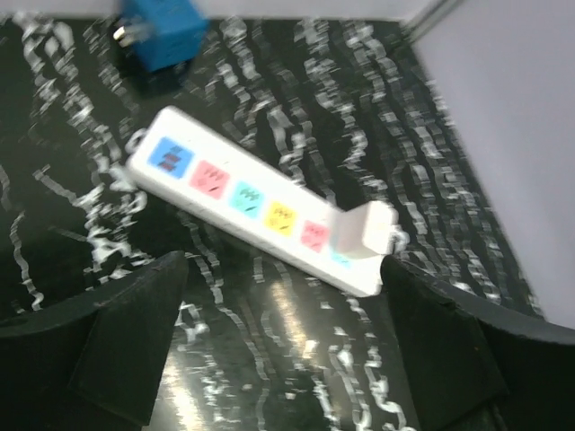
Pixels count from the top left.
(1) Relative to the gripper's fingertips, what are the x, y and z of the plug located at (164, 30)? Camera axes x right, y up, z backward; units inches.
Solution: -4.6, 7.9, -7.3
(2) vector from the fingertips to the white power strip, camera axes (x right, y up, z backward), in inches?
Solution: -3.9, 2.8, -7.4
